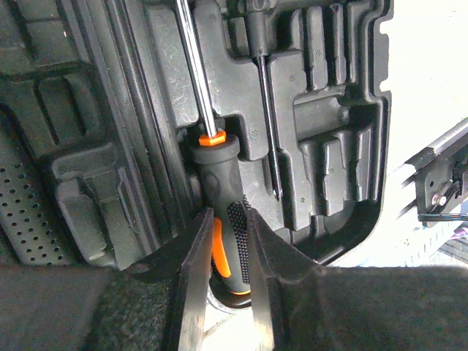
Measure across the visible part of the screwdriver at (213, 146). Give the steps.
Physical size ≈ 2.3 cm
Opposite edges: (191, 149), (238, 144)
Apparent size = sqrt((238 - 191)^2 + (149 - 144)^2) = 47 px
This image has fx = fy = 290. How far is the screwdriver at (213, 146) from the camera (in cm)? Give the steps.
Depth = focal length * physical size / apparent size = 290 * 2.3 / 47 = 14.2 cm
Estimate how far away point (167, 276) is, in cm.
6.4
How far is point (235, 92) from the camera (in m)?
0.138
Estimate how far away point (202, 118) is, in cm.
13.3
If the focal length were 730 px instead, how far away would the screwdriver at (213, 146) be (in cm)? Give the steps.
Depth = focal length * physical size / apparent size = 730 * 2.3 / 47 = 35.7 cm
